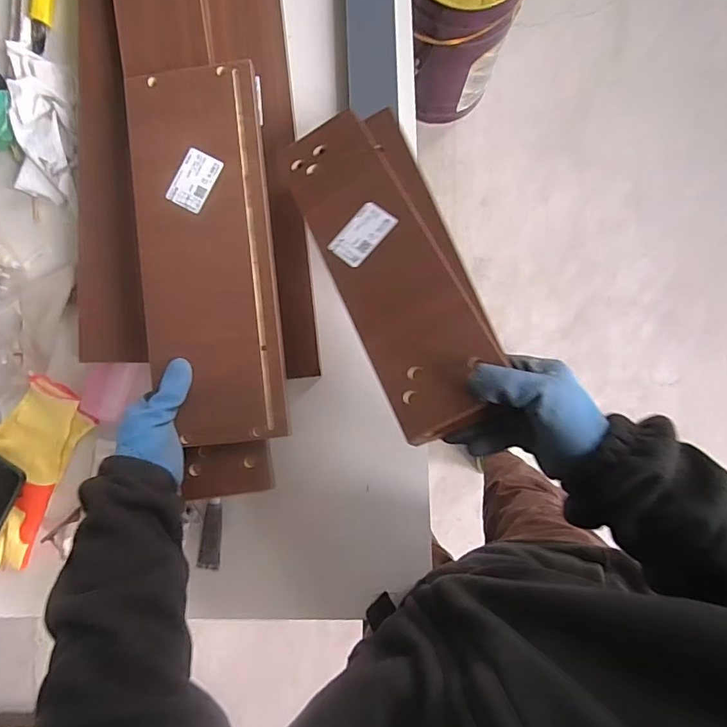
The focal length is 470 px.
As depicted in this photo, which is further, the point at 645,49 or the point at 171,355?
the point at 645,49

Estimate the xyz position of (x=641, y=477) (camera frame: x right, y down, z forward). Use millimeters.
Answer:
(186, 77, 323)

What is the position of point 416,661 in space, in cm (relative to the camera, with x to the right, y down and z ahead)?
(3.1, 17.9, 28.1)

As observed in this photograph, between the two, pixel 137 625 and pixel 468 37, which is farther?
pixel 468 37

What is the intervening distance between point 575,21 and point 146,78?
4.797 ft

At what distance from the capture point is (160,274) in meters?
0.49

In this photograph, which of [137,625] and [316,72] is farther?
[316,72]

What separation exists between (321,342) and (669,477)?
1.258 ft

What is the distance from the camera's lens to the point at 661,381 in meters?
1.40

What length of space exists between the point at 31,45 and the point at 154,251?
379 mm

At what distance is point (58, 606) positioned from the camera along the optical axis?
359 mm

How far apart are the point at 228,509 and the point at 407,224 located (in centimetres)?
40.3

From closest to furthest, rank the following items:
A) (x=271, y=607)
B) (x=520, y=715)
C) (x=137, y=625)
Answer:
(x=520, y=715), (x=137, y=625), (x=271, y=607)

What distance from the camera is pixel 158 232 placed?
19.26 inches

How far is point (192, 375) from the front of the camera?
482 mm

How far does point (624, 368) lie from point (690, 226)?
0.44 meters

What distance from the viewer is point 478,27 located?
1044 millimetres

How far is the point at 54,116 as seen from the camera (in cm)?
58.1

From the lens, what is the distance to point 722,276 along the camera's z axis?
1.39m

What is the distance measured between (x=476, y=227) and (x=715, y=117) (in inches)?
29.64

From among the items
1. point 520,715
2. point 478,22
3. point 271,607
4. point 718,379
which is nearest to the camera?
point 520,715

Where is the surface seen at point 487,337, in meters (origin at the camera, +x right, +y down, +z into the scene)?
(0.101, -0.021, 0.393)

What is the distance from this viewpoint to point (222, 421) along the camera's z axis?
1.578 feet
